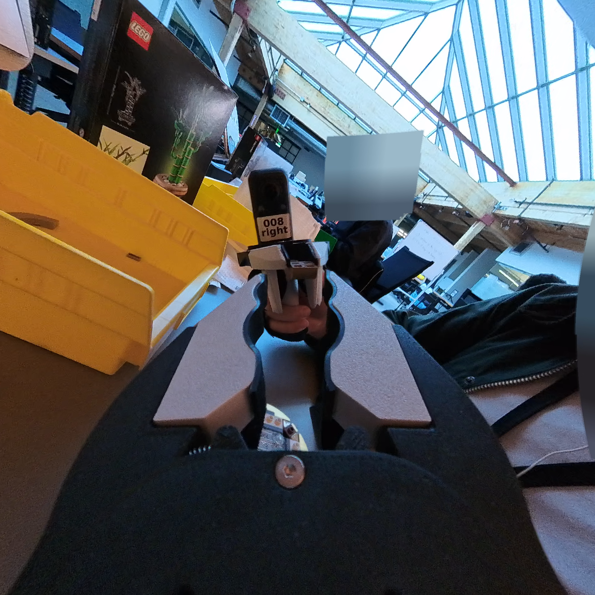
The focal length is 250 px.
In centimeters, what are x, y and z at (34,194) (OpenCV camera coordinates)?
(-33.0, -12.9, 31.3)

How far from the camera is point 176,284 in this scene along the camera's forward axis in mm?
350

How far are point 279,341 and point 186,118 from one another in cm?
38.8

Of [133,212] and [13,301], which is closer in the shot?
[13,301]

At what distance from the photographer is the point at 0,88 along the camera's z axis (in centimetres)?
158.0

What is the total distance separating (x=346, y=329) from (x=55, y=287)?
7.41 inches

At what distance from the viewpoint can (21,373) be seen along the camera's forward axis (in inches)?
6.73

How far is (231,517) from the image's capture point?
0.145 ft

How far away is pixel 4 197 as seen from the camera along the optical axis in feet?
0.960

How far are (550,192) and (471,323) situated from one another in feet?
22.363

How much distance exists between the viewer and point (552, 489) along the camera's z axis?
210 mm

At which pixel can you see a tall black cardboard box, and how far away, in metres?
(151, 106), 0.359 metres

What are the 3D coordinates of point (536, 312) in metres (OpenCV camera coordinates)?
(0.308, 0.020, 0.322)

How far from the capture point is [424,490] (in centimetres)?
4.7

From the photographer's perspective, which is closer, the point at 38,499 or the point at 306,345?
the point at 38,499

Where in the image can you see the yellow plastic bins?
(96, 257)

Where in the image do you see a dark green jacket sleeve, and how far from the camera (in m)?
[499,328], 0.357 m

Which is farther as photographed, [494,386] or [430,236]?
[430,236]

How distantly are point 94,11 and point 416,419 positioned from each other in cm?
51.9

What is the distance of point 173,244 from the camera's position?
0.347 meters
